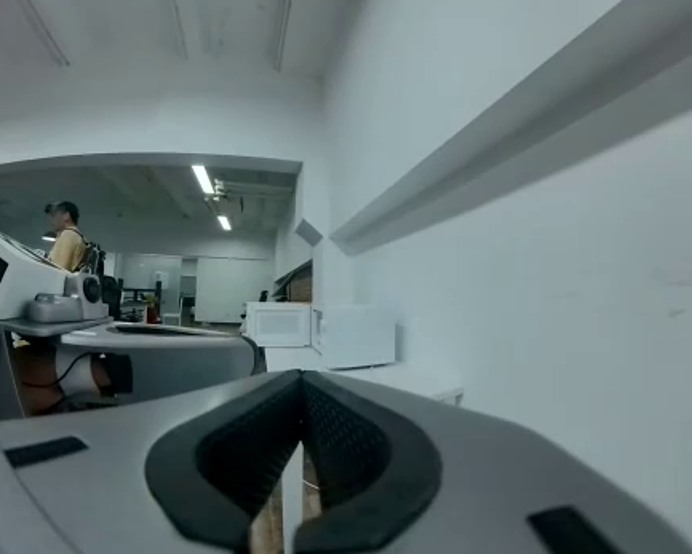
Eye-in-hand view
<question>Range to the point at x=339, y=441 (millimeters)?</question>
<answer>82</answer>
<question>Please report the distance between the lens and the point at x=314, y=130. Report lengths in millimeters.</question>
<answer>1860</answer>
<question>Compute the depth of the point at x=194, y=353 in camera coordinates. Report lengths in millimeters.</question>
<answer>111</answer>
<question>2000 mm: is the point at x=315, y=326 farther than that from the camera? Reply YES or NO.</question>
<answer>NO.</answer>
